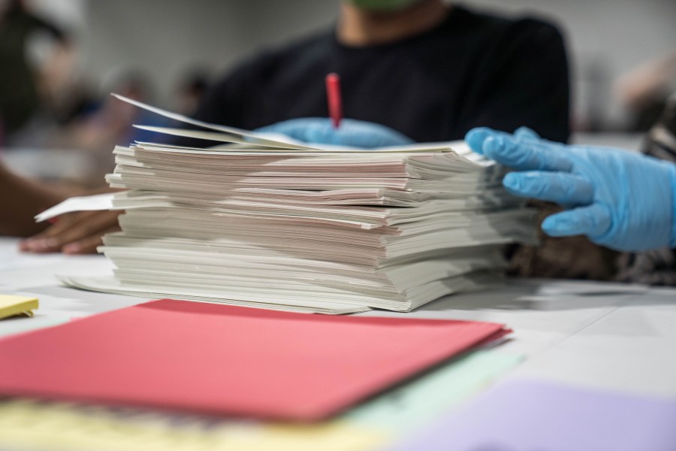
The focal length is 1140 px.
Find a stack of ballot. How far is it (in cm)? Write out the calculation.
Pixel: (306, 222)
Edge pixels: (61, 278), (531, 225)
Size in the image = sqrt((531 - 61)**2 + (278 - 225)**2) = 473 px
True size ~ 31.9 cm
Distance = focal length * true size / size in the image = 1140 * 31.9 / 473 = 76.9 cm
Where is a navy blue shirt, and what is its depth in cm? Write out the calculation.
Pixel: (412, 81)
Edge pixels: (208, 93), (565, 72)
Size in the image = sqrt((565 - 208)**2 + (93 - 72)**2) = 358 px
True size ~ 38.3 cm
Distance = focal length * true size / size in the image = 1140 * 38.3 / 358 = 122.0 cm
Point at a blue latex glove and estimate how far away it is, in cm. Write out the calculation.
Pixel: (340, 134)
Edge pixels: (258, 129), (412, 141)
Size in the image = sqrt((412 - 258)**2 + (141 - 129)**2) = 154 px
True size ~ 14.0 cm
Distance = focal length * true size / size in the image = 1140 * 14.0 / 154 = 103.6 cm
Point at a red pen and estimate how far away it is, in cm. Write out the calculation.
Pixel: (334, 98)
Edge pixels: (332, 72), (336, 128)
Size in the image = sqrt((336 - 332)**2 + (128 - 72)**2) = 56 px
True size ~ 4.6 cm
Distance = focal length * true size / size in the image = 1140 * 4.6 / 56 = 93.6 cm
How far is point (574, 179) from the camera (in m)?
0.830
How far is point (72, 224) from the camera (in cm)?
101.4
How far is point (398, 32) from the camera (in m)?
1.263
